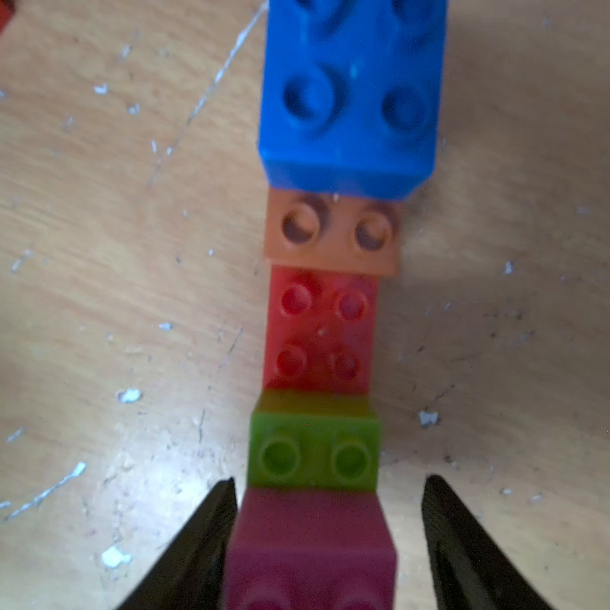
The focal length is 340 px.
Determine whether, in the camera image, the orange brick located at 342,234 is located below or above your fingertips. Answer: Above.
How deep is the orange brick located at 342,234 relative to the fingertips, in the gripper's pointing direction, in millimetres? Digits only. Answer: 24
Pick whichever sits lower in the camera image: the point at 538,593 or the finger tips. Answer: The point at 538,593.
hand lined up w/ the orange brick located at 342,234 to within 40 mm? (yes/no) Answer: No.
